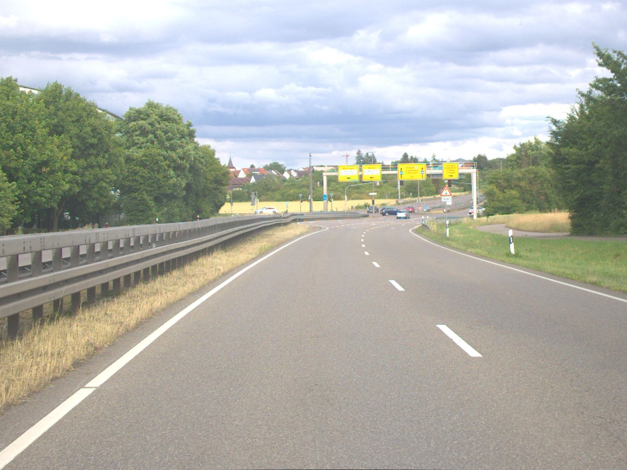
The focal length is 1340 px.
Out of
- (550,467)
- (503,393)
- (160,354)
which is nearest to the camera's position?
(550,467)

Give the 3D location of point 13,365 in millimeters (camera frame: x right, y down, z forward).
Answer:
(-2683, 1157, 12037)

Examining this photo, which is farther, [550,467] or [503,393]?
[503,393]

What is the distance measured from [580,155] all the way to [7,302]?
56417mm

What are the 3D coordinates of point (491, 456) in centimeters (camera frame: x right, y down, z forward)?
(110, 136, 828)

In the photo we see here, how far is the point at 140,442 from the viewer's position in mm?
8913

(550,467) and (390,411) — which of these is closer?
(550,467)

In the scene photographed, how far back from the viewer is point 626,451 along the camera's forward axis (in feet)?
28.1

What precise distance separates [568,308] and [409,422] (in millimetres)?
11793

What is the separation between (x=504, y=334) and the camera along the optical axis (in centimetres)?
1646

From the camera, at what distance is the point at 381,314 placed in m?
19.8

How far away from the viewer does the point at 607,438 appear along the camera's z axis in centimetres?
903

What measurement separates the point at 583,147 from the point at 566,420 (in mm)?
59563

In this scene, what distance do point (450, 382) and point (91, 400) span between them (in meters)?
3.20

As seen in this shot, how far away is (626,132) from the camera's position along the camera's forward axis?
58.5 metres

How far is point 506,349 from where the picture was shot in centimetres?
1486

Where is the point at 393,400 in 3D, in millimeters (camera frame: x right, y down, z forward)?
(645, 1334, 10881)

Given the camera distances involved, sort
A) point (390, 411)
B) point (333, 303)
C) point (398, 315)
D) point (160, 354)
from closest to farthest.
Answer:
point (390, 411), point (160, 354), point (398, 315), point (333, 303)

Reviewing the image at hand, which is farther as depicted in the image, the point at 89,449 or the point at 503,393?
the point at 503,393

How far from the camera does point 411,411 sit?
10289mm

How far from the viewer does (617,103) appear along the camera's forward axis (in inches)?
2424

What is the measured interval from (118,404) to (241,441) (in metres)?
1.96

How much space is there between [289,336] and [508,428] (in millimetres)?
7096
